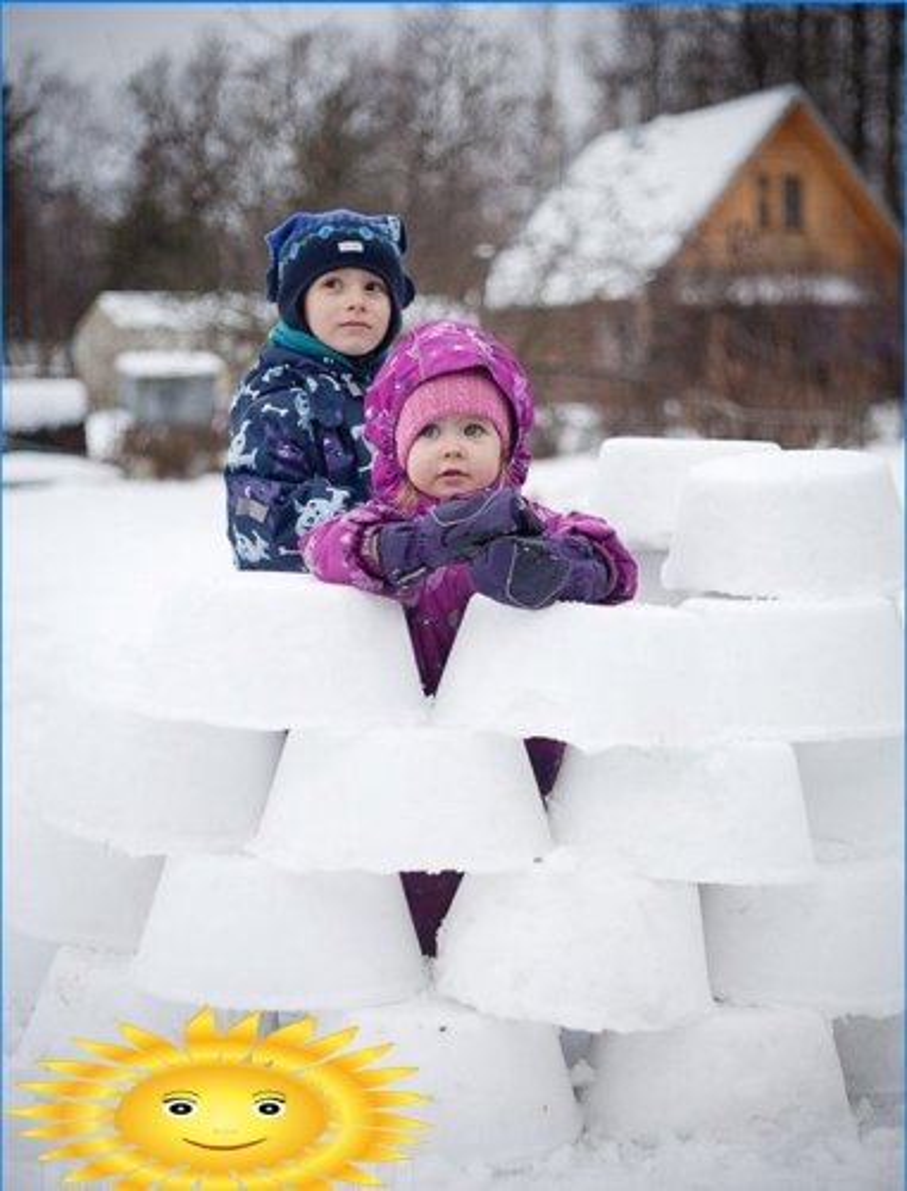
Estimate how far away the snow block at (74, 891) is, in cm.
231.2
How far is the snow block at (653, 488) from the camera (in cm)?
264.8
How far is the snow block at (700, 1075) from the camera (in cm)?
198.9
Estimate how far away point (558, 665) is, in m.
1.94
